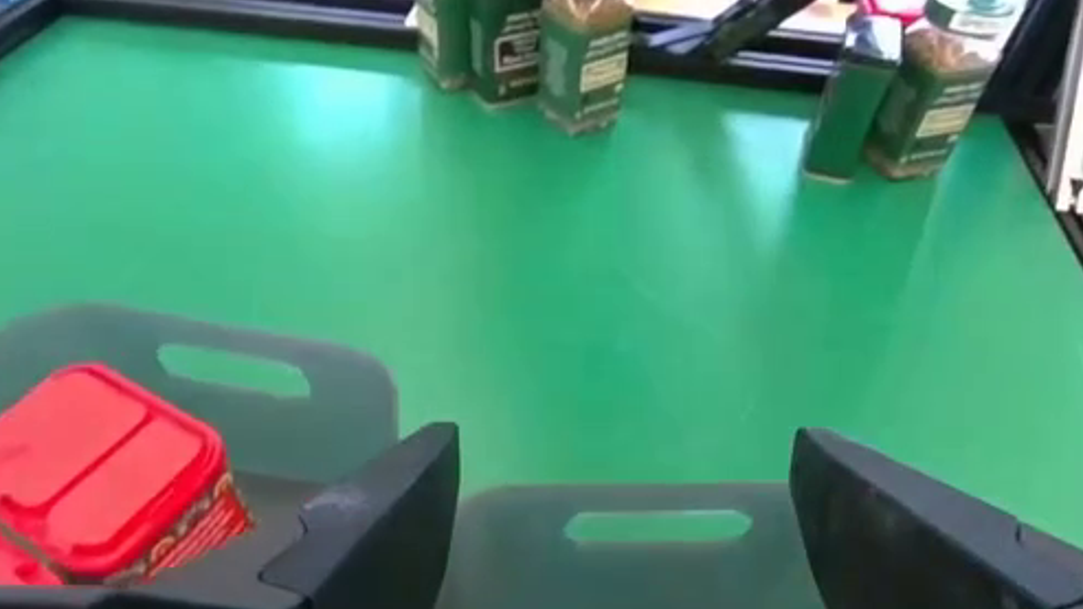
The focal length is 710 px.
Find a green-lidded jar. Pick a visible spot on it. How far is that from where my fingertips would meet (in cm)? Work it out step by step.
Where the fingertips would meet: pixel (615, 463), depth: about 11.0 cm
Green-lidded jar: pixel (589, 9), depth: about 40.6 cm
Ahead = object depth - fingertip depth = 40.6 - 11.0 = 29.6 cm
Right of the fingertips: about 1.3 cm
Down from the fingertips: about -20.7 cm
Total distance = sqrt(ahead^2 + right^2 + down^2) = sqrt(29.6^2 + 1.3^2 + (-20.7)^2) = 36.1 cm
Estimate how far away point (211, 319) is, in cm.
34.8
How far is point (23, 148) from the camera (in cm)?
44.0
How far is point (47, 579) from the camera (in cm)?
17.4
